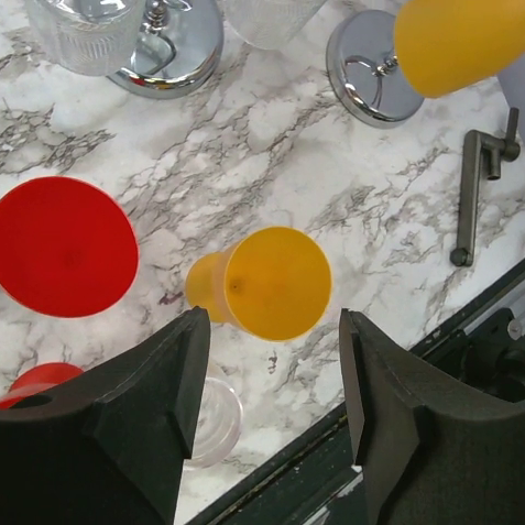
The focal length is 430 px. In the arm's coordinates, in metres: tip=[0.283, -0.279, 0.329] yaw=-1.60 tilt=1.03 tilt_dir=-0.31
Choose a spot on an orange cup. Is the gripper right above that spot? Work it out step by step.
Orange cup: at (265, 285)
Where the gripper would land: (153, 312)
Gap right in the image ≈ 0.086 m
Gap up in the image ≈ 0.025 m
Image right, in the arm's axes = (cos(yaw), sin(yaw)) = (cos(-1.60), sin(-1.60)) = (-0.029, -1.000)
Image up, in the arm's axes = (-sin(yaw), cos(yaw)) = (1.000, -0.029)
Move = gap right * image right + gap up * image up = 0.086 * (-0.029, -1.000) + 0.025 * (1.000, -0.029) = (0.023, -0.087) m
Target = tip + move = (0.283, -0.279) + (0.023, -0.087) = (0.306, -0.366) m
Length of the move = sqrt(0.023^2 + (-0.087)^2) = 0.090 m
Lined up (within 0.02 m)? 0.090 >= 0.02, so no
